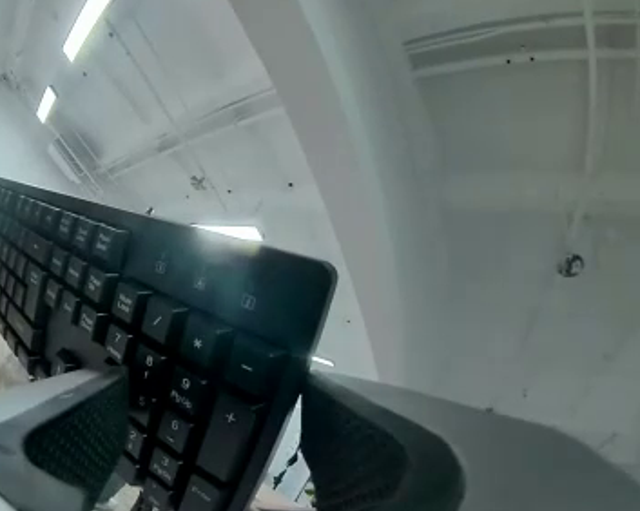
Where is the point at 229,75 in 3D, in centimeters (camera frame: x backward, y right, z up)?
(-219.7, -74.6, 172.2)

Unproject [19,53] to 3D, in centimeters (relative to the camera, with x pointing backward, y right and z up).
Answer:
(-194.5, -455.2, 344.5)

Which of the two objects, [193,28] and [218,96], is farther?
[218,96]

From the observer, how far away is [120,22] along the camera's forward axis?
1.766 m

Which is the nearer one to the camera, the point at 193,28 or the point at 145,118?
the point at 193,28

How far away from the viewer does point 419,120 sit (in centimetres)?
204.3

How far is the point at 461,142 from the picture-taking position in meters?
2.085

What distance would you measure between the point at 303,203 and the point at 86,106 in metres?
3.812

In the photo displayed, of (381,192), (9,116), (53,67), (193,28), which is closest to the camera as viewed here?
(381,192)

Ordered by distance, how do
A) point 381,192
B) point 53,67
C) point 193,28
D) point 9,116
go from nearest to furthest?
1. point 381,192
2. point 193,28
3. point 53,67
4. point 9,116

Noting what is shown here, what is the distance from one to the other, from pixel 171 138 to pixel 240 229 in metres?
1.685

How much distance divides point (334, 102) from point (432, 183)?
1.778m

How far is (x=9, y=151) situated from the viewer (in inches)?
108.19

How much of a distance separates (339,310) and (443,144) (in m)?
3.621

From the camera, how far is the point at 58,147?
340.0cm

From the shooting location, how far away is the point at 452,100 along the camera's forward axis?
1.870 m

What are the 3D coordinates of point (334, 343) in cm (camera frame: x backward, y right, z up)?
(-599.4, 36.0, -186.8)

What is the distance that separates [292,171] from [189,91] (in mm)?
1475

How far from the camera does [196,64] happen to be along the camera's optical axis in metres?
2.142

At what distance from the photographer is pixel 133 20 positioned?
5.796 feet

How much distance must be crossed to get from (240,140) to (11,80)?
17.009ft

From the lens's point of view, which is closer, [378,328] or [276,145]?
[378,328]

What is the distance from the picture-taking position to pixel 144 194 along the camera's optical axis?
14.873 ft
